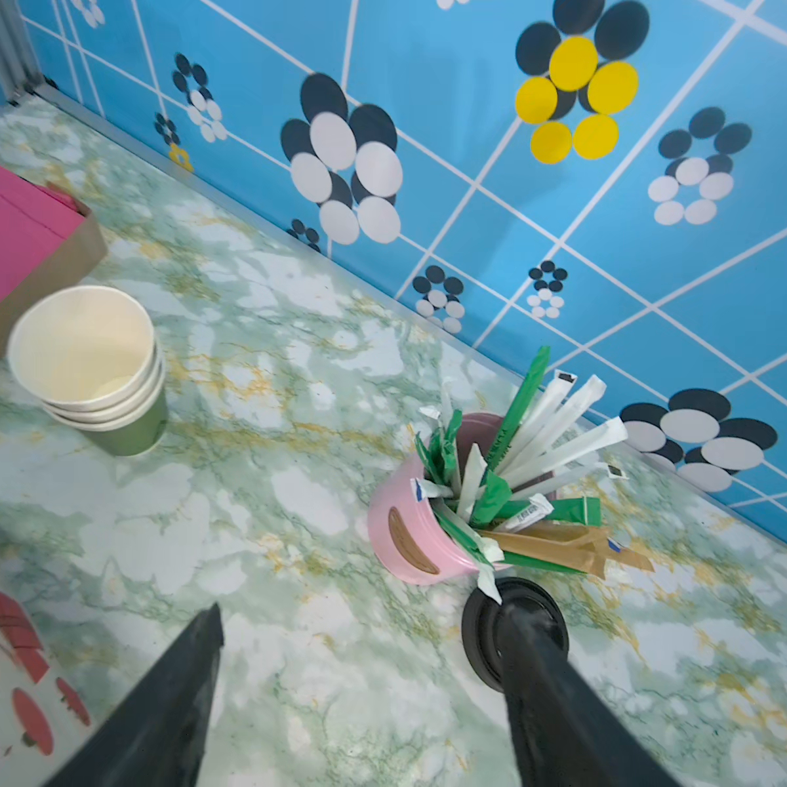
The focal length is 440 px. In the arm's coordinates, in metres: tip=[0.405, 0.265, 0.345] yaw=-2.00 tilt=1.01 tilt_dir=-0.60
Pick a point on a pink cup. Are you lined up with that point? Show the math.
Pink cup: pixel (419, 553)
Spot straight below the gripper: (254, 651)
Gap right in the image ≈ 0.110 m
Gap up in the image ≈ 0.060 m
Image right, in the arm's axes = (cos(yaw), sin(yaw)) = (cos(-2.00), sin(-2.00)) = (-0.416, -0.909)
Image up, in the arm's axes = (-sin(yaw), cos(yaw)) = (0.909, -0.416)
Move = gap right · image right + gap up · image up = 0.110 · (-0.416, -0.909) + 0.060 · (0.909, -0.416) = (0.009, -0.125) m
New position = tip + move = (0.405, 0.265) + (0.009, -0.125) = (0.414, 0.140) m
Distance to move = √(0.009² + (-0.125)²) = 0.125 m
Lined up (within 0.02 m)? 0.125 ≥ 0.02, so no
